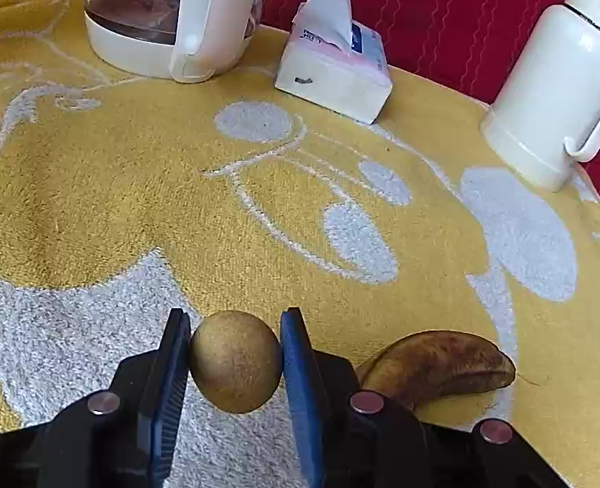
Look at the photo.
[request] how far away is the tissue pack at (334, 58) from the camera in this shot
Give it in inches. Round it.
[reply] Estimated at 13 in.
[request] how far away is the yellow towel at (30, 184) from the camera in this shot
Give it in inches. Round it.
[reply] Estimated at 7 in.
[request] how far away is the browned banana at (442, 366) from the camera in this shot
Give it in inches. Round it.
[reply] Estimated at 7 in.
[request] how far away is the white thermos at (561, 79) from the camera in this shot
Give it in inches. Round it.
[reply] Estimated at 14 in.
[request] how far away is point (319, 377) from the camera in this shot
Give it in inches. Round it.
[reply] Estimated at 4 in.
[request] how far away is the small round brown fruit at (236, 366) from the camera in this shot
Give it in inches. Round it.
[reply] Estimated at 4 in.
